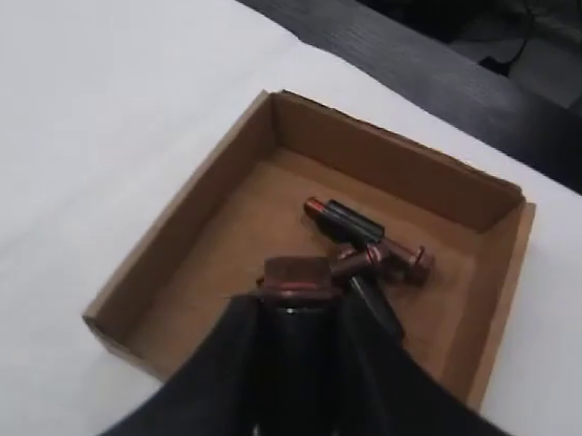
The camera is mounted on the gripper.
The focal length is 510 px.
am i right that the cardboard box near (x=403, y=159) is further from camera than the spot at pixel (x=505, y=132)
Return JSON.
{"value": false}
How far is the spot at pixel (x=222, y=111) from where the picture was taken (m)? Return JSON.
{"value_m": 0.33}
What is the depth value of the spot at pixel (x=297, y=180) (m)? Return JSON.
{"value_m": 0.30}
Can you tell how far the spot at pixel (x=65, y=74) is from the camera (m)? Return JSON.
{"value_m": 0.33}
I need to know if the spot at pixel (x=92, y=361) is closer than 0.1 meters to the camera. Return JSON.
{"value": false}
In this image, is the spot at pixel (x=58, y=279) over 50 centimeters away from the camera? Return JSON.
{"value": false}
